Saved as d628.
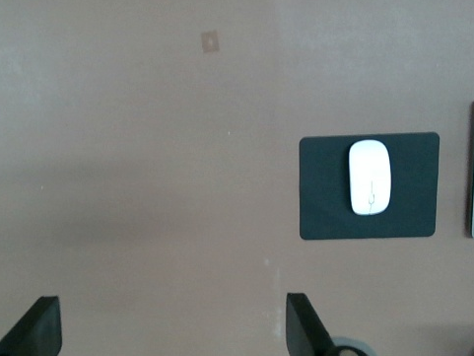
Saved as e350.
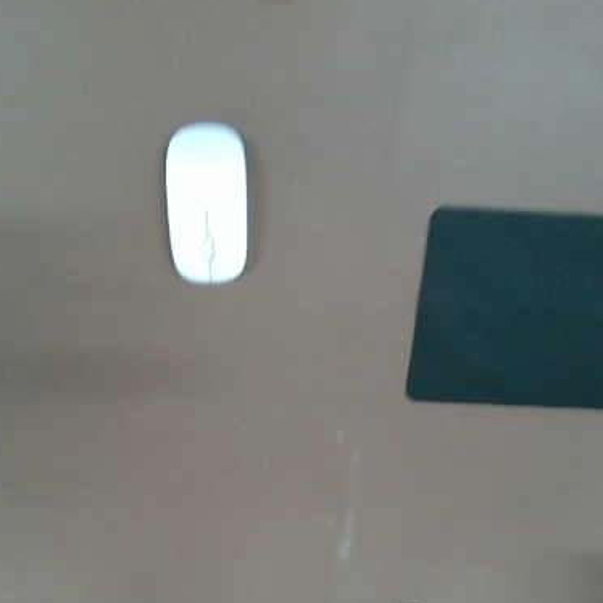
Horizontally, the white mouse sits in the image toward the left.
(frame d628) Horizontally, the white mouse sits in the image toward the right.
